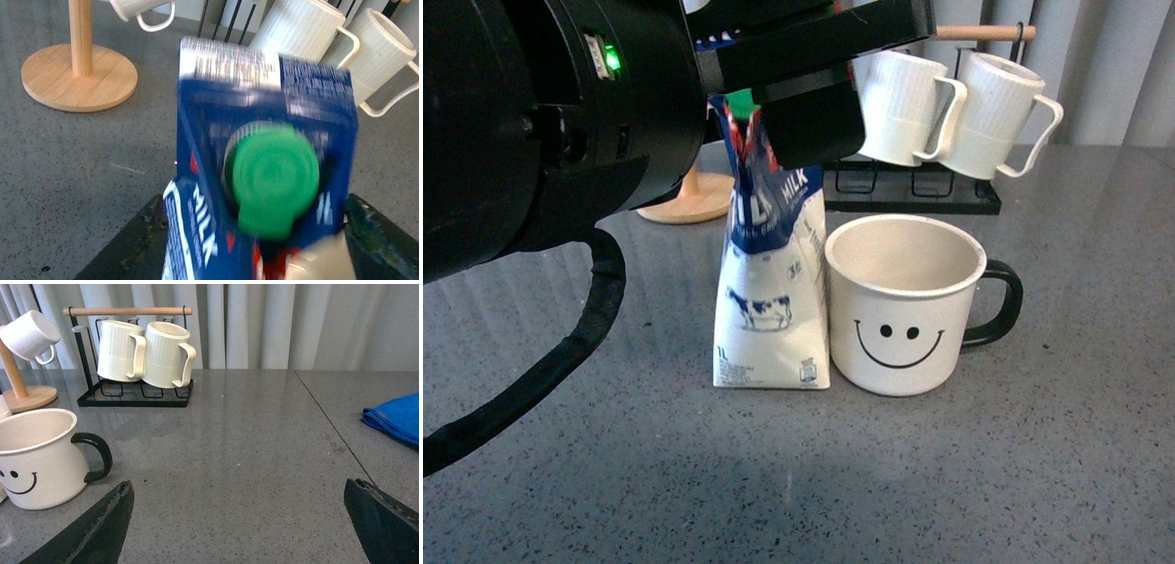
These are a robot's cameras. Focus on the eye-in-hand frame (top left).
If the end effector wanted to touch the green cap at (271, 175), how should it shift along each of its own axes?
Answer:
right 0.5 centimeters, up 1.3 centimeters and back 0.5 centimeters
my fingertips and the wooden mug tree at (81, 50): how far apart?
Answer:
32.9 centimeters
